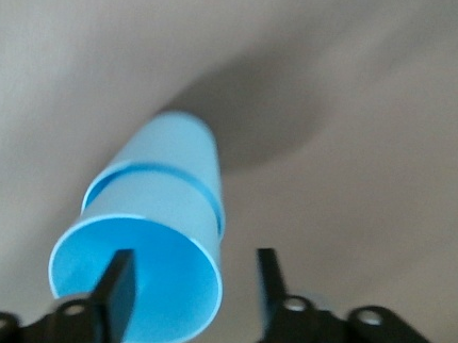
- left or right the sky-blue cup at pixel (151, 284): left
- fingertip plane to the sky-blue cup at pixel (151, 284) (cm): 2.0
